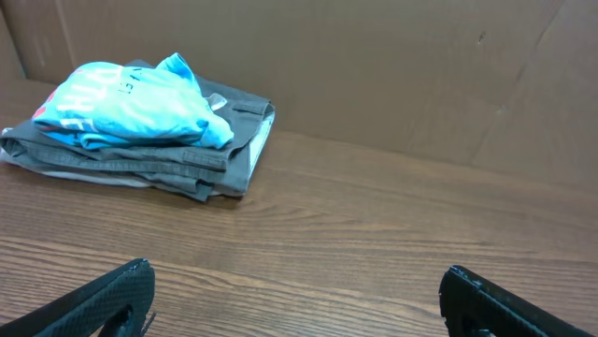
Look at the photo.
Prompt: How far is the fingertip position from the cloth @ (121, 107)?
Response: 32.0 cm

